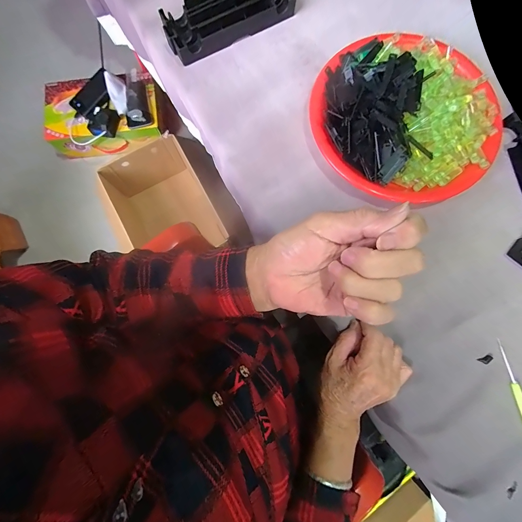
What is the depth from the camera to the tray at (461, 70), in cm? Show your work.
Edges: (308, 118), (502, 118)
True size parallel to the image plane: about 26.7 cm
Size in pixels = 502 - 308 = 194 px
Focal length: about 280 px
Depth = focal length * true size / size in pixels = 280 * 26.7 / 194 = 38.5 cm
